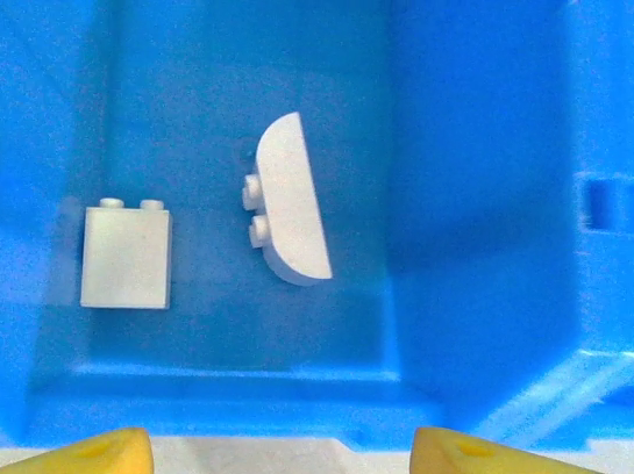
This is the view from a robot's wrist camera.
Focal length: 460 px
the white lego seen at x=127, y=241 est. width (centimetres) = 3
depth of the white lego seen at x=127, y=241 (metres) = 0.17
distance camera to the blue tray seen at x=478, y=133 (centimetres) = 14
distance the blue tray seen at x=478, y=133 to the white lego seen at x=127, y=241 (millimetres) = 126
